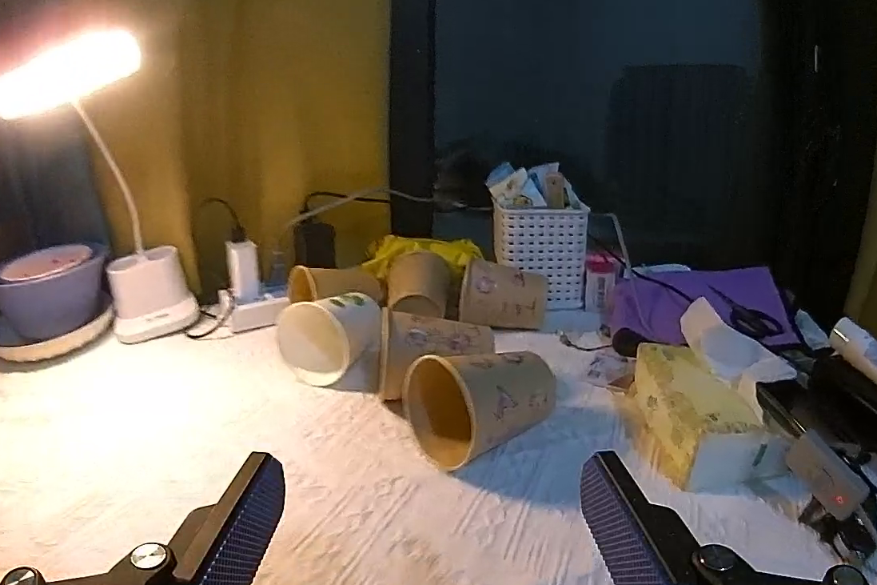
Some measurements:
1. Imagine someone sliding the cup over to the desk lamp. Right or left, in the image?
left
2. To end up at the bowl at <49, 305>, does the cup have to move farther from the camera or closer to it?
farther
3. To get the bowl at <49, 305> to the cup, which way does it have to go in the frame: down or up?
down
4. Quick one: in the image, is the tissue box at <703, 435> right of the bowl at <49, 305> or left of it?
right
